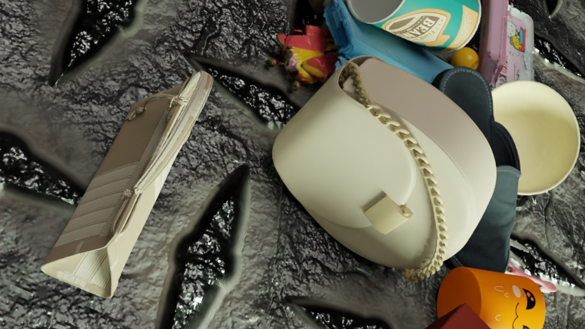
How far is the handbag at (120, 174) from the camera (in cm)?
58.1
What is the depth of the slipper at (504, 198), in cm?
84.3
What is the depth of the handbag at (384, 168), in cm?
71.6
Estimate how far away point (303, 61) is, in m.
0.82
